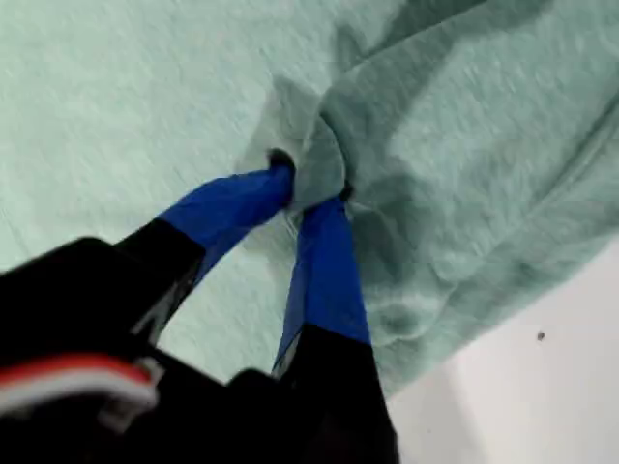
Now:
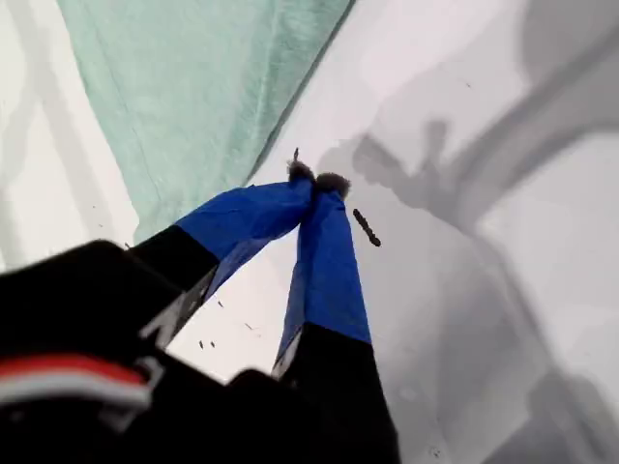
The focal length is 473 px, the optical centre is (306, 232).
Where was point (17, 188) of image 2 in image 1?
out of view
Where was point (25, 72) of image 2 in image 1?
out of view
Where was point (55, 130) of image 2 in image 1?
out of view
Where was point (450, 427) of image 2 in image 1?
out of view
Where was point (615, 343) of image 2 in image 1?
out of view
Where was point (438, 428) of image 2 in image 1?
out of view
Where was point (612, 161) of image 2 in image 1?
out of view
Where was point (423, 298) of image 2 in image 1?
out of view
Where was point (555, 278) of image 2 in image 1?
out of view
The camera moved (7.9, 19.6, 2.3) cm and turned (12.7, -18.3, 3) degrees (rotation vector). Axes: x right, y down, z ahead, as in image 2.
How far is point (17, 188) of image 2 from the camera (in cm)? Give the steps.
Same point in image 1: out of view, so can't triangulate
Depth by eye ~ 46.4 cm
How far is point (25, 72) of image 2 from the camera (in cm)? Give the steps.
Same point in image 1: out of view, so can't triangulate
Depth by eye ~ 41.7 cm
